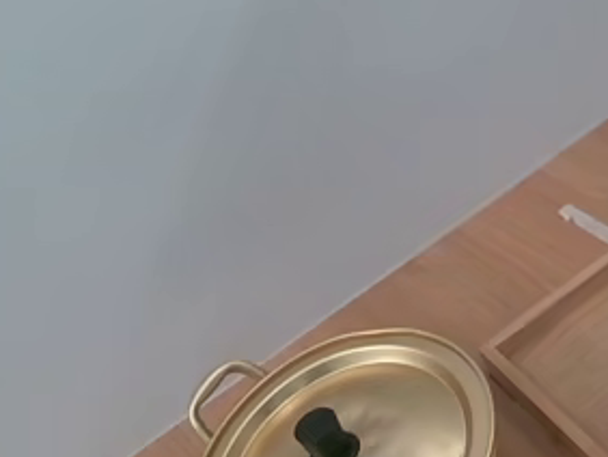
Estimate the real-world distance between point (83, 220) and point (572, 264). around 31 cm
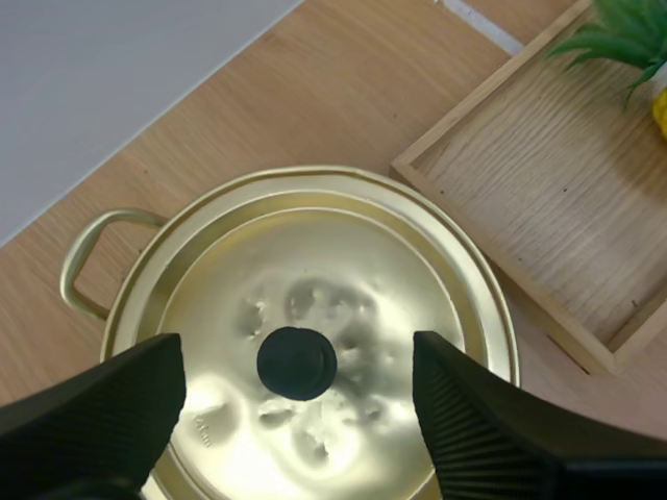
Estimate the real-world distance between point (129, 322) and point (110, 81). around 21 cm
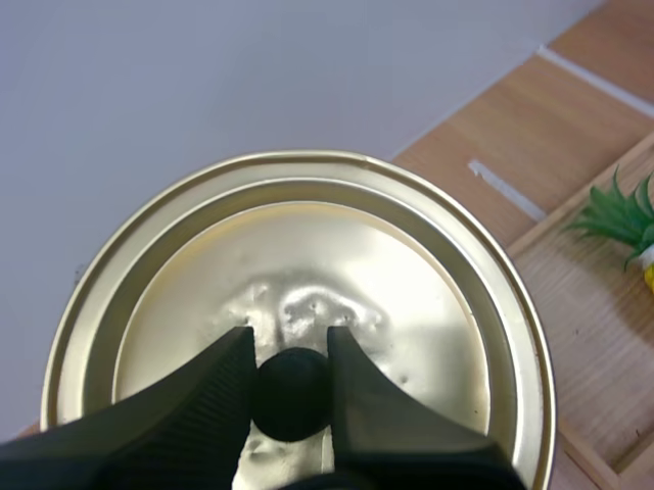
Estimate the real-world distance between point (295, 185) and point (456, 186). around 26 cm
